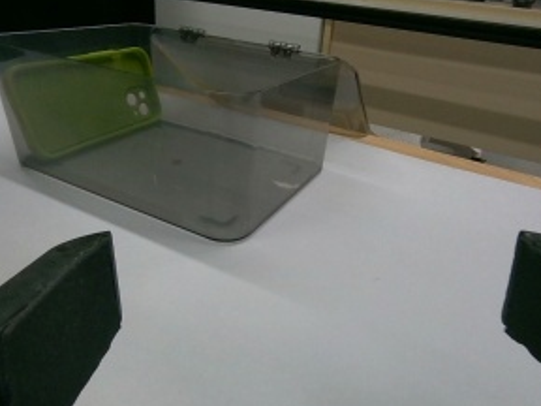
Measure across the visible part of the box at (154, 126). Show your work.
Real span ≈ 25.4 cm
Edges: (4, 102), (322, 154)
Apparent span = √((322 - 4)² + (154 - 102)²) = 322 px
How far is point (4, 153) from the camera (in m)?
0.358
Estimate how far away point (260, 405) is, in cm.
17.2
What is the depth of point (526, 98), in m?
1.224
